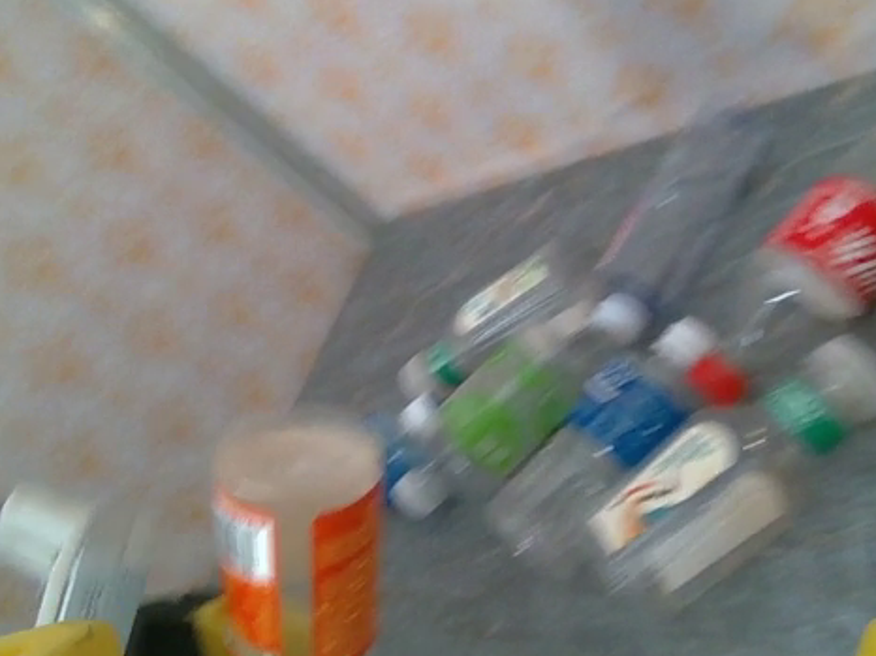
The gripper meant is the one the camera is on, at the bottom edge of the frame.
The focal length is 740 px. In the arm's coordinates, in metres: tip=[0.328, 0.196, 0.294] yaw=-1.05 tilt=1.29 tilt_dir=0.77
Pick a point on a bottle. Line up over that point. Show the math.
Bottle: pixel (299, 476)
Spot straight below the gripper: below the image
Error right in the image ≈ -0.127 m
Error up in the image ≈ 0.112 m
Image right, in the arm's axes = (cos(yaw), sin(yaw)) = (cos(-1.05), sin(-1.05)) = (0.498, -0.867)
Image up, in the arm's axes = (-sin(yaw), cos(yaw)) = (0.867, 0.498)
Move = error right × image right + error up × image up = -0.127 × (0.498, -0.867) + 0.112 × (0.867, 0.498) = (0.034, 0.166) m
New position = tip + move = (0.328, 0.196) + (0.034, 0.166) = (0.362, 0.362) m
Length of the move = √(0.034² + 0.166²) = 0.169 m
Lined up before moving (within 0.02 m)? 0.169 ≥ 0.02, so no
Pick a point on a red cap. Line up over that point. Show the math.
Red cap: pixel (713, 374)
Spot straight below the gripper: below the image
Error right in the image ≈ -0.034 m
Error up in the image ≈ 0.228 m
Image right, in the arm's axes = (cos(yaw), sin(yaw)) = (cos(-1.05), sin(-1.05)) = (0.498, -0.867)
Image up, in the arm's axes = (-sin(yaw), cos(yaw)) = (0.867, 0.498)
Move = error right × image right + error up × image up = -0.034 × (0.498, -0.867) + 0.228 × (0.867, 0.498) = (0.181, 0.143) m
New position = tip + move = (0.328, 0.196) + (0.181, 0.143) = (0.509, 0.339) m
Length of the move = √(0.181² + 0.143²) = 0.231 m
Lined up before moving (within 0.02 m)? 0.231 ≥ 0.02, so no
